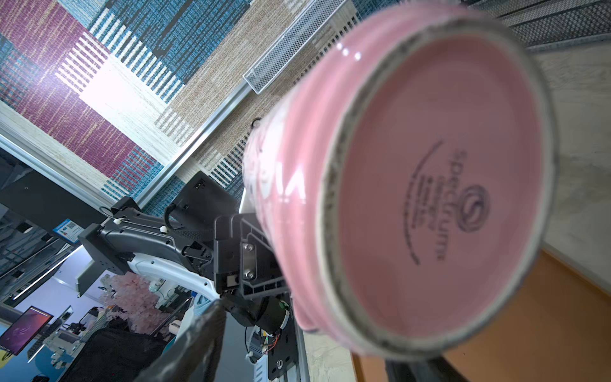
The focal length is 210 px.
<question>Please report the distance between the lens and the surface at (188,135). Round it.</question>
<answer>62 cm.</answer>
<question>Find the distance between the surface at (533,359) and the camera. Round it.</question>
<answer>20 cm.</answer>
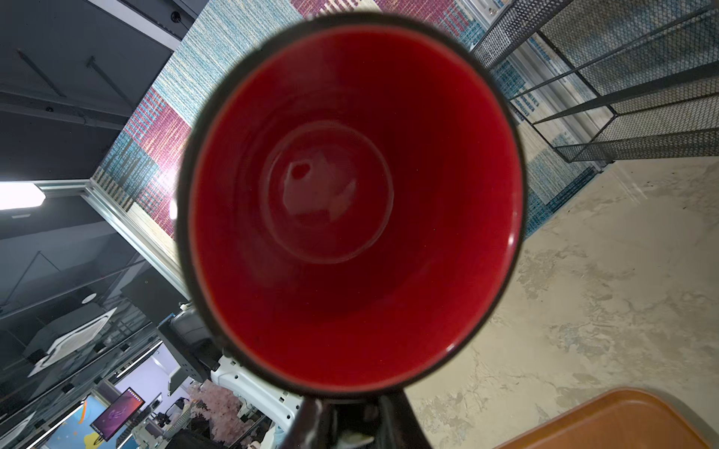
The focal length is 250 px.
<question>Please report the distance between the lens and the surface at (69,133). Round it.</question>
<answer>196 cm.</answer>
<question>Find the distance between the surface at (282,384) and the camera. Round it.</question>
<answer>6 cm.</answer>
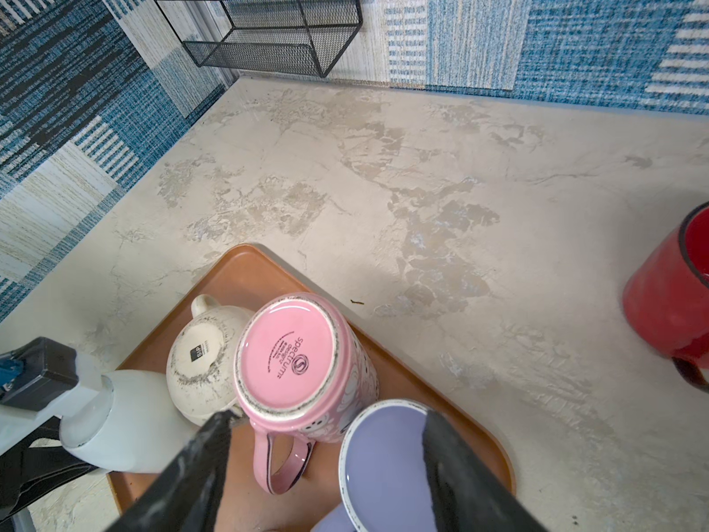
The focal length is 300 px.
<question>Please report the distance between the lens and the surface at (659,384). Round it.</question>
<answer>25 cm.</answer>
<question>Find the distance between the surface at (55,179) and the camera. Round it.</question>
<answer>51 cm.</answer>
